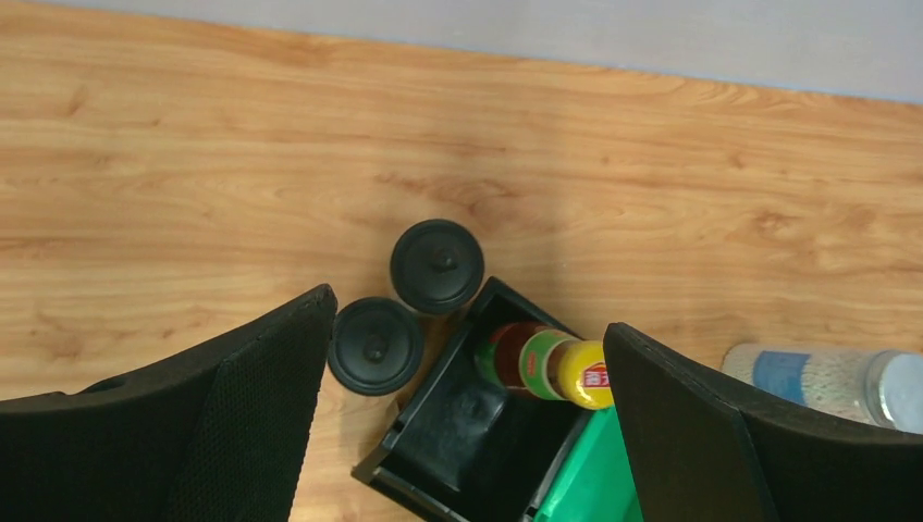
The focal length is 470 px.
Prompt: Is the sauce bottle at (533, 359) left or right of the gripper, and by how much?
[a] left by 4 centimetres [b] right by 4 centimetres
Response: b

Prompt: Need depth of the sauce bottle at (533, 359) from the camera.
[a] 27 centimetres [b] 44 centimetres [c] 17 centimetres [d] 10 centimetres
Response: a

